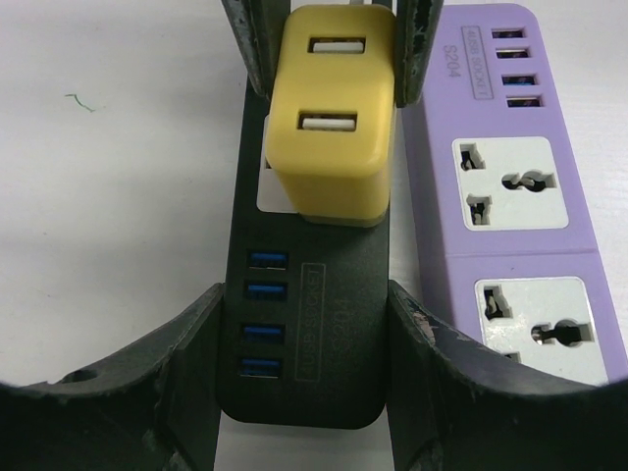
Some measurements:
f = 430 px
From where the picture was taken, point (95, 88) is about 7.5 inches away.
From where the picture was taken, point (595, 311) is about 4.9 inches away.
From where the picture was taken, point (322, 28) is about 3.6 inches away.
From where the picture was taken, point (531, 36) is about 6.3 inches away.
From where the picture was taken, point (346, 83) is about 3.4 inches away.
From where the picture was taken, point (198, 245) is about 6.5 inches away.
